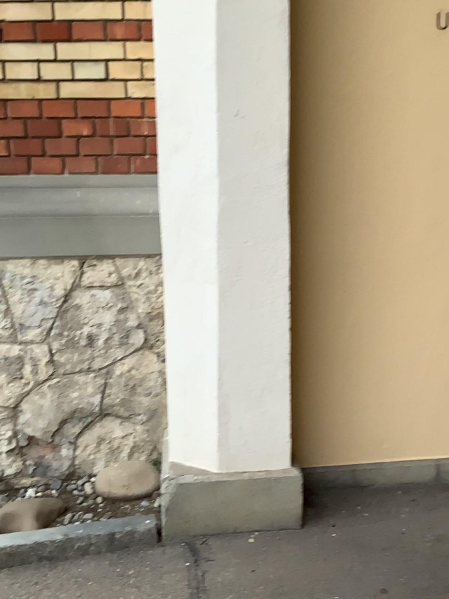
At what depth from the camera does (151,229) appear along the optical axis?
2807 millimetres

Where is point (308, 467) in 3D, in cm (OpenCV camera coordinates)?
(33, 66, 287)

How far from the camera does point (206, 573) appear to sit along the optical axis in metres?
2.37

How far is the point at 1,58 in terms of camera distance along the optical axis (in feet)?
8.93

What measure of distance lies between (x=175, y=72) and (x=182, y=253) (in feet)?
1.97

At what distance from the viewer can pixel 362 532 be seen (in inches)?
101

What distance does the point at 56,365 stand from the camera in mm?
2896

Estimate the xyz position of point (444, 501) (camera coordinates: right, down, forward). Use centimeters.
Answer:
(83, 77, 276)

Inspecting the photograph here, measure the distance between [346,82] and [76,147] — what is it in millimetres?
1054

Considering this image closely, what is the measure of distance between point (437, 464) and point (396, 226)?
38.7 inches

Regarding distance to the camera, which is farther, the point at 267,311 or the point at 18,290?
the point at 18,290

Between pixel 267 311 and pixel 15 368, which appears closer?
pixel 267 311

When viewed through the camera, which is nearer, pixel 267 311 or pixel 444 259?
pixel 267 311

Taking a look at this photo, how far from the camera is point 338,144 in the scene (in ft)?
8.53

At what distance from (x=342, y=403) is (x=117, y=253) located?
105 cm

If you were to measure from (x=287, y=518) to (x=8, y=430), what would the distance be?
1168mm

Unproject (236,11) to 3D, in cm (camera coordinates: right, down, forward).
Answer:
(4, -90, 222)

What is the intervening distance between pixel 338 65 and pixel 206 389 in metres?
1.24

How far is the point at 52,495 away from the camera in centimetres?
285

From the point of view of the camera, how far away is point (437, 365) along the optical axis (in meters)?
2.82

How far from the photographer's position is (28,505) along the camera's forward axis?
110 inches
